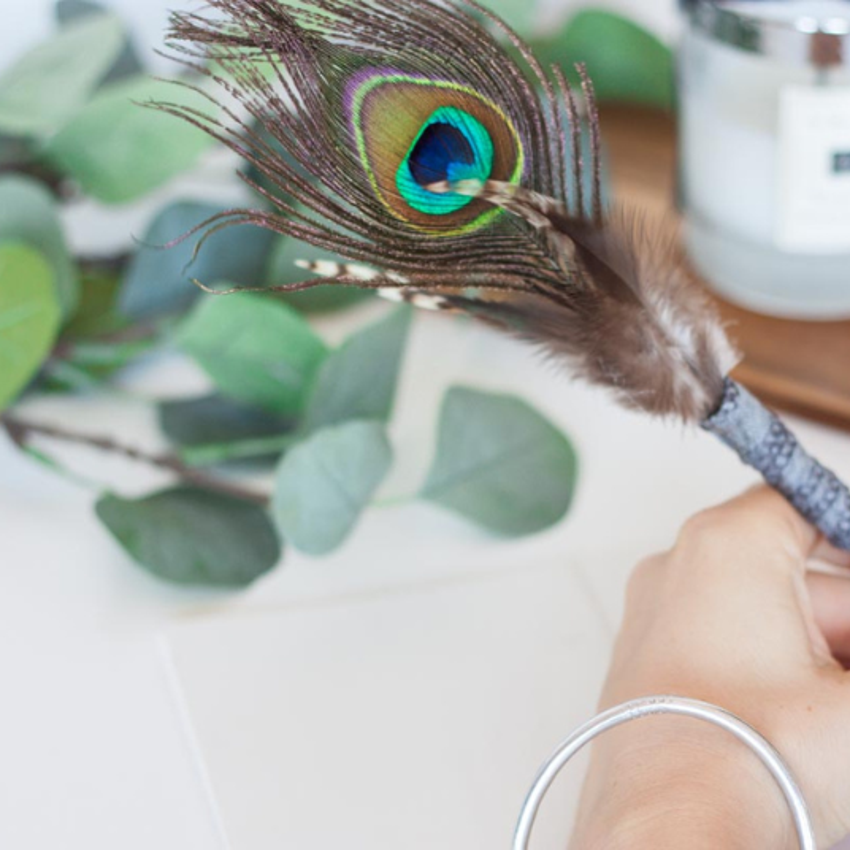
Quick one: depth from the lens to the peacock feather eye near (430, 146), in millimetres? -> 602
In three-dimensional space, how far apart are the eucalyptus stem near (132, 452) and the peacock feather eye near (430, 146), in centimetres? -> 22.0
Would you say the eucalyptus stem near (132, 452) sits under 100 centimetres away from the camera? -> Yep.
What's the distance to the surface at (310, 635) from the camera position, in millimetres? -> 744
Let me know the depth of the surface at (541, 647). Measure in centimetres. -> 73.3
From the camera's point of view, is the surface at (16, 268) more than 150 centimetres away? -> Nope.
